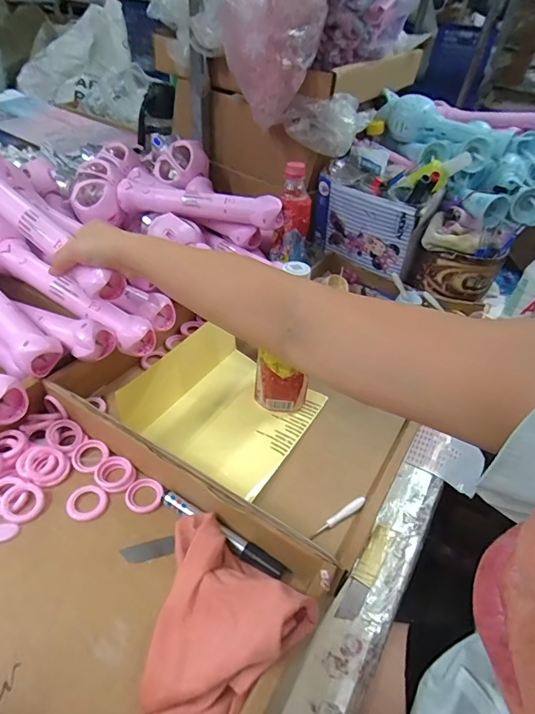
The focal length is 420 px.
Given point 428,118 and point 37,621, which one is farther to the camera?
point 428,118

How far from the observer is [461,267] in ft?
2.274

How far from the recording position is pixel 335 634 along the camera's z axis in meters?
0.350

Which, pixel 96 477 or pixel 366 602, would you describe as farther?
pixel 96 477

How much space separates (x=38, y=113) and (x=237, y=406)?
1093mm

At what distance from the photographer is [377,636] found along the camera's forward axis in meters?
0.353

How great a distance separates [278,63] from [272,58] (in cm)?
1.1

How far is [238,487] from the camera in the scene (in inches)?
17.21

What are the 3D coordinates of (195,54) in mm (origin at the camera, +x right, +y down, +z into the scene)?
(-116, -480, 682)

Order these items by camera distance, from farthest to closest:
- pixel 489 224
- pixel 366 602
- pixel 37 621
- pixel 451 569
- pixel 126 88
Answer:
pixel 126 88
pixel 451 569
pixel 489 224
pixel 366 602
pixel 37 621

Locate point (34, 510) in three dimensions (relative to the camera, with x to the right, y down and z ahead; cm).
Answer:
(-22.4, 14.8, 39.5)

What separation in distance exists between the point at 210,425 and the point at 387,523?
0.222m

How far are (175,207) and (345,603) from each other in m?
0.582

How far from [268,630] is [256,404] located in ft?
0.942

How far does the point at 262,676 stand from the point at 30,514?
0.259 m

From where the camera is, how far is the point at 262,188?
0.787 m

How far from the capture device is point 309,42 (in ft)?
1.994

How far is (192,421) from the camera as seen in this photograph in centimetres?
50.1

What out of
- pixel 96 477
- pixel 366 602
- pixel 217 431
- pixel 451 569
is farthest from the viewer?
pixel 451 569

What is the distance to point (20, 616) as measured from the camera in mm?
332

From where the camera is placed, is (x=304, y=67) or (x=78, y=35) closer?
(x=304, y=67)

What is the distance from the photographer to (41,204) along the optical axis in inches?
25.28

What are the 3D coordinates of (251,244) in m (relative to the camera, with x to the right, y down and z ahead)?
(-0.026, -0.184, 0.695)
